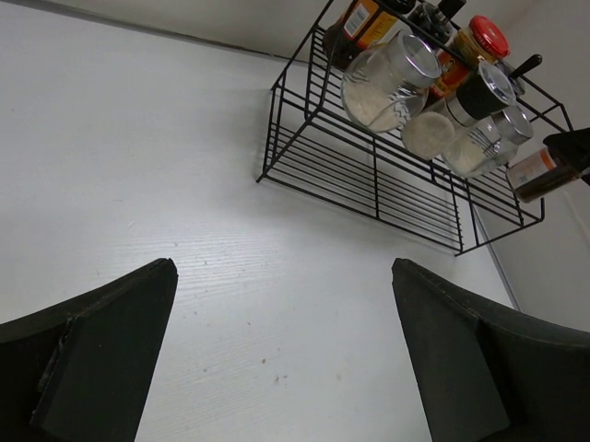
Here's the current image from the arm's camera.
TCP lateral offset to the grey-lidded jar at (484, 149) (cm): right 25.6
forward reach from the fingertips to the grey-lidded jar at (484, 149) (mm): 298
